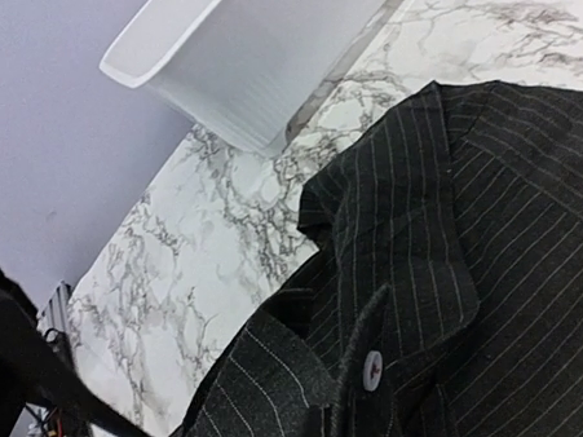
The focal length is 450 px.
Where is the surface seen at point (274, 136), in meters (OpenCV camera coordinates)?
(-0.017, -0.083, 0.450)

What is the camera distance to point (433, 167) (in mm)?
318

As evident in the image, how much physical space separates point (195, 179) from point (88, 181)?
0.222 m

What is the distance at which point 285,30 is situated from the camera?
0.394 meters

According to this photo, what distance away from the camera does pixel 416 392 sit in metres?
0.251

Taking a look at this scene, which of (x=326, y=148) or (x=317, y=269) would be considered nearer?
(x=317, y=269)

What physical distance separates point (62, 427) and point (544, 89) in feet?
2.072

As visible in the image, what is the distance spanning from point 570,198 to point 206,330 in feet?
1.086

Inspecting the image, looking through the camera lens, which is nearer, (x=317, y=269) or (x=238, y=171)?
(x=317, y=269)

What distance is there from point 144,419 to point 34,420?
0.837 feet

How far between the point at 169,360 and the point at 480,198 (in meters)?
0.330

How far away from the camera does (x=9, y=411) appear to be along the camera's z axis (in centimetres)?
15.2

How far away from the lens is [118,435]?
13.7 cm

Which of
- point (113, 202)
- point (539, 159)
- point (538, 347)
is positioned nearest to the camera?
point (538, 347)

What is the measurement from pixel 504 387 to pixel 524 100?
209 mm

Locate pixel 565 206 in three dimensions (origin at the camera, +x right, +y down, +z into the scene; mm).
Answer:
(172, -6, 244)

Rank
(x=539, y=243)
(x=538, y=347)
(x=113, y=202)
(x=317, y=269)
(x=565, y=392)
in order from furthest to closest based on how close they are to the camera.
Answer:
(x=113, y=202)
(x=317, y=269)
(x=539, y=243)
(x=538, y=347)
(x=565, y=392)

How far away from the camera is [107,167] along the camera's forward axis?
2.177 ft

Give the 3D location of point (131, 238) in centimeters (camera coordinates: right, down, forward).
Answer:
(-22.6, 2.9, 60.1)

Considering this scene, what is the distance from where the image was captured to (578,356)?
20.4 centimetres

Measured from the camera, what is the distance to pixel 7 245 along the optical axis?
625 mm

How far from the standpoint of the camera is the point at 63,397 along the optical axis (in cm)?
13.1

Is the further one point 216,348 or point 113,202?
point 113,202
